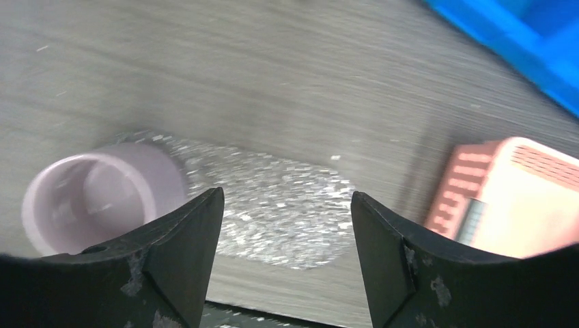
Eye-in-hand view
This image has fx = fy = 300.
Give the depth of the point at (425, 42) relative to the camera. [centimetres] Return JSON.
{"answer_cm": 32.2}
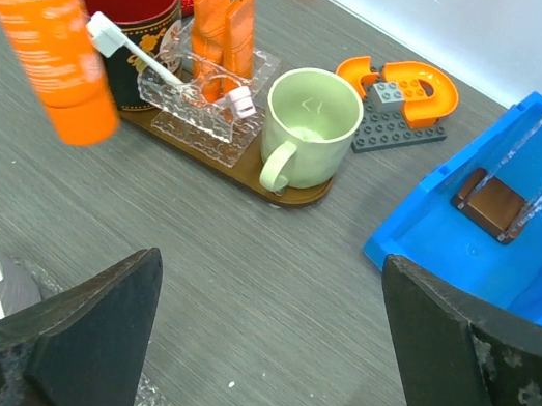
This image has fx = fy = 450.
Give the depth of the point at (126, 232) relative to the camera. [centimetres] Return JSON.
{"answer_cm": 43.9}
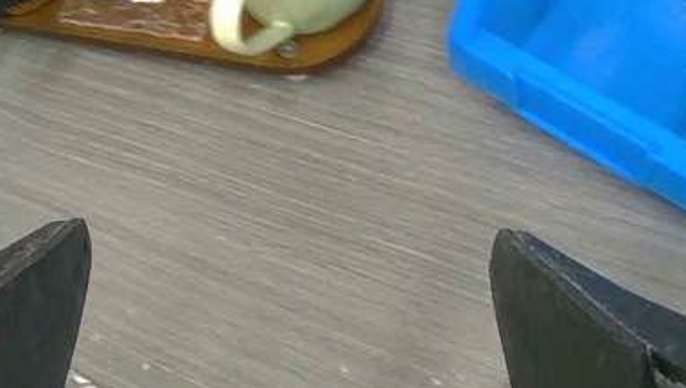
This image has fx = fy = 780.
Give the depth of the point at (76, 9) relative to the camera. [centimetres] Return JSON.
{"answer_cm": 47.1}
